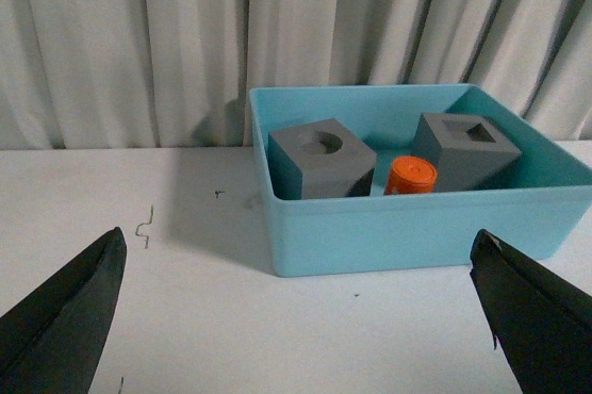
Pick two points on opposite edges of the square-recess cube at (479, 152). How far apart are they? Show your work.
Real span: about 12.2 cm
Edge pixels: (412, 152), (521, 152)
Span in pixels = 521 - 412 = 109 px
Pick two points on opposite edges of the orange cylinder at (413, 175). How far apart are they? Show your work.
Real span: about 4.6 cm
Edge pixels: (390, 175), (437, 175)
Span in pixels = 437 - 390 = 47 px
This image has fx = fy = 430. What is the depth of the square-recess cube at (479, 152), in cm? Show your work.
Depth = focal length * real span / span in pixels = 430 * 12.2 / 109 = 48.1 cm
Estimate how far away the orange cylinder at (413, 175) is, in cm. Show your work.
Depth = focal length * real span / span in pixels = 430 * 4.6 / 47 = 42.1 cm
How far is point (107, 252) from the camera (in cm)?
8.9
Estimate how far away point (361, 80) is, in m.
0.596
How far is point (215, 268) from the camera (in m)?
0.430
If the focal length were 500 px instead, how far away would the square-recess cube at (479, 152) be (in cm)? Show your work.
Depth = focal length * real span / span in pixels = 500 * 12.2 / 109 = 56.0 cm
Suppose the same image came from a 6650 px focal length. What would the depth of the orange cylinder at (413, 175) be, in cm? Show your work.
Depth = focal length * real span / span in pixels = 6650 * 4.6 / 47 = 650.9 cm
